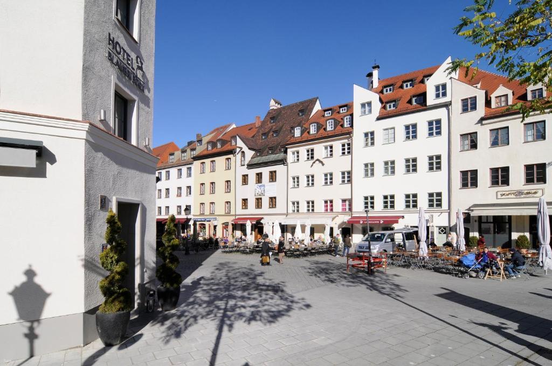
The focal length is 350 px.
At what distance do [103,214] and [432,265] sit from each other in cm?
1684

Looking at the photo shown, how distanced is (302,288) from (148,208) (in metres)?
6.55

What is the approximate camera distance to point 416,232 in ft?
92.7

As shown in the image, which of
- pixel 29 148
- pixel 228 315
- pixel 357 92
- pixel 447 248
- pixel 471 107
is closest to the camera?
pixel 29 148

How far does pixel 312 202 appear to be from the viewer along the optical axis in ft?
127

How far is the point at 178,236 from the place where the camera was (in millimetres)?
42469

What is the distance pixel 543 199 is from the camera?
15.7 metres

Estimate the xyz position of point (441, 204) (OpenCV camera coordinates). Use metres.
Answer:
(13.81, 1.82, 29.39)

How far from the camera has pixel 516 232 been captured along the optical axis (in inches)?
1027

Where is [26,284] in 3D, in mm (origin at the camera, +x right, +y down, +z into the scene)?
(-4902, 2008, 6938)

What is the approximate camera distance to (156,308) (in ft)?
34.9

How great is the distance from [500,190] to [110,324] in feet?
92.5

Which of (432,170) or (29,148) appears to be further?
(432,170)

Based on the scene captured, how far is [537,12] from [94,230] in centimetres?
1017

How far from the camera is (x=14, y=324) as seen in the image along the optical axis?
6.76 metres

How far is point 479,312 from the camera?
9883 mm

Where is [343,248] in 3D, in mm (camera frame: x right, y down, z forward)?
(5379, 5293, 28281)

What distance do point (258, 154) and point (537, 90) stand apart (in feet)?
95.8

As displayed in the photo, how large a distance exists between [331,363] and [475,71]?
6.54 m

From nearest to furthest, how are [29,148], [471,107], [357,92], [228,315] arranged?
[29,148], [228,315], [471,107], [357,92]

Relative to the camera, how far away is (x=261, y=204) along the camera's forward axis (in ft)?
142

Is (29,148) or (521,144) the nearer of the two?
(29,148)

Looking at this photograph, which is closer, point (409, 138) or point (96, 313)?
point (96, 313)
